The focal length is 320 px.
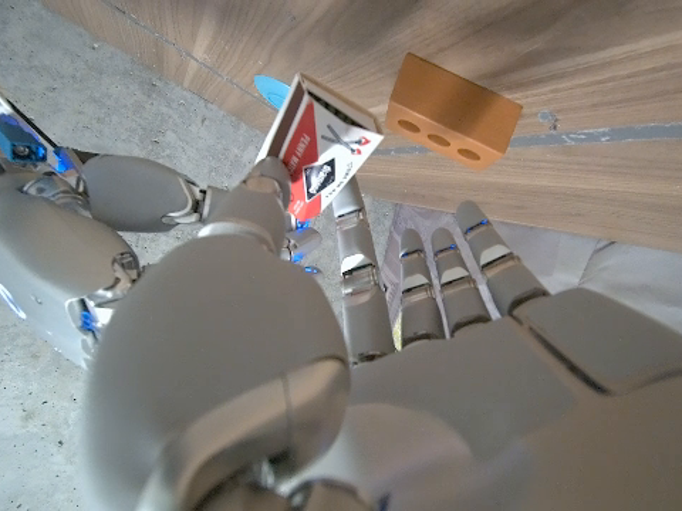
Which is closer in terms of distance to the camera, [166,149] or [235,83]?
[235,83]

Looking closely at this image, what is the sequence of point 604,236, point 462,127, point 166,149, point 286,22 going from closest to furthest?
point 462,127 → point 286,22 → point 604,236 → point 166,149

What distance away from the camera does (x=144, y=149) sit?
68.8cm

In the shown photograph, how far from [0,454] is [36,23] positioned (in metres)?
0.740

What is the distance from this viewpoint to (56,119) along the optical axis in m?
0.629

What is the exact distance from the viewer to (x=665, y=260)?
1.166ft

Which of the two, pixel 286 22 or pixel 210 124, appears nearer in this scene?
pixel 286 22

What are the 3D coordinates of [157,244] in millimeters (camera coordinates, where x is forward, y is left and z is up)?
(714, 385, 19)

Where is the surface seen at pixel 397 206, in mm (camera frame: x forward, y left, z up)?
(856, -157, 122)

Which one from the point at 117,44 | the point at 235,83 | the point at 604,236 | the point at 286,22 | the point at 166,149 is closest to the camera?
the point at 286,22

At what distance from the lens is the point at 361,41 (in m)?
0.261

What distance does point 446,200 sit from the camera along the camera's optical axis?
0.595 meters

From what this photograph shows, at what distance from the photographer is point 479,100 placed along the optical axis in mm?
242

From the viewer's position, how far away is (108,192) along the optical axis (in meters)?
0.197

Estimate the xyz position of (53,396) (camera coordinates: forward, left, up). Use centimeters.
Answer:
(70.2, 58.2, -26.7)

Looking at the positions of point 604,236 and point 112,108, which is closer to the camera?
point 604,236

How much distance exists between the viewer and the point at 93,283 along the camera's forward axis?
156mm

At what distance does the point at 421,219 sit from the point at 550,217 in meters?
0.340

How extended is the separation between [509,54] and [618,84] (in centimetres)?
6.7

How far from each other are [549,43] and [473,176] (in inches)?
10.07

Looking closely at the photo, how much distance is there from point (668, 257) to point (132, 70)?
36.39 inches

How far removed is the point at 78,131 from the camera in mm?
643

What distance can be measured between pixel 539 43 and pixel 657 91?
73 mm
